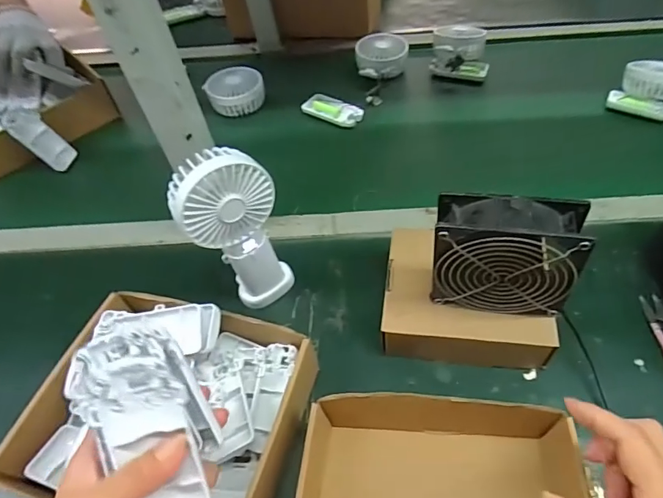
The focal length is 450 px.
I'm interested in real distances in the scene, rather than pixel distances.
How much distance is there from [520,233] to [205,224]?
26.2 centimetres

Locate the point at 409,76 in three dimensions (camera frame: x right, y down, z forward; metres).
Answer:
(0.137, -0.299, 0.776)

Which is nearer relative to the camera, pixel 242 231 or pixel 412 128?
pixel 242 231

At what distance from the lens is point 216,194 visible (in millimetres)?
392

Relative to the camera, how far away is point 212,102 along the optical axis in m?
0.724

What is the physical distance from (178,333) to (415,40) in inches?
24.63

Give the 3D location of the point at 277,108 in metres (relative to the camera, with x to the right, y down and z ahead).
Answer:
(-0.094, -0.247, 0.805)

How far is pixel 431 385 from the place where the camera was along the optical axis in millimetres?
440

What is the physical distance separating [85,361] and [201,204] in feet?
0.504

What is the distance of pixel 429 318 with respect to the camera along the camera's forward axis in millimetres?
426

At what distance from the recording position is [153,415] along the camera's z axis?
0.280m

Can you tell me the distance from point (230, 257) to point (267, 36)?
529mm

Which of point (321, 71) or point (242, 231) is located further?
point (321, 71)

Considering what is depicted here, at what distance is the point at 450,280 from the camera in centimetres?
39.7

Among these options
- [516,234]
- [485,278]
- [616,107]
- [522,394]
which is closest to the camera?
[516,234]

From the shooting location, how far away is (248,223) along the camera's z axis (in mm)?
429

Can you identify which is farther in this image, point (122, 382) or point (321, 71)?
point (321, 71)

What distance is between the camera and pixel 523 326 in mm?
409

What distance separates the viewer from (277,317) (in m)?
0.508

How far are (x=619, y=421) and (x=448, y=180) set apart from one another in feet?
1.975

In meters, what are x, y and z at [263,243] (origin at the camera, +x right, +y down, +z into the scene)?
(-0.069, -0.005, 0.466)

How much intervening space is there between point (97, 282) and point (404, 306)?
466mm

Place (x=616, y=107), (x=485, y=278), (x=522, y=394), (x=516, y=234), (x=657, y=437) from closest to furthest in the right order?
(x=657, y=437) < (x=516, y=234) < (x=485, y=278) < (x=522, y=394) < (x=616, y=107)
